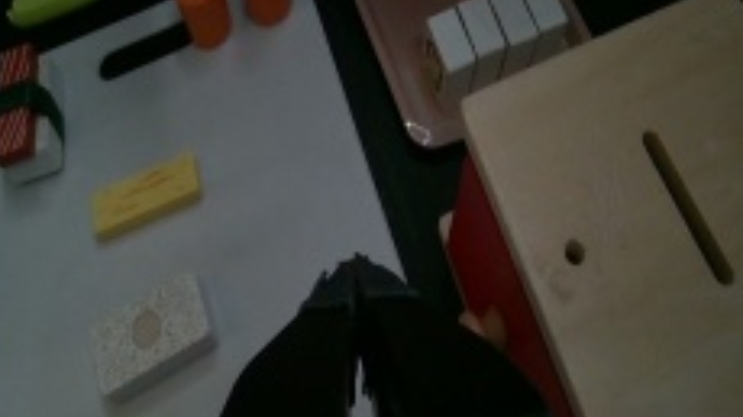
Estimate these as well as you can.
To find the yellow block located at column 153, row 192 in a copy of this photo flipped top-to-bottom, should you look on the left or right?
left

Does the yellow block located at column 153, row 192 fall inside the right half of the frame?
no

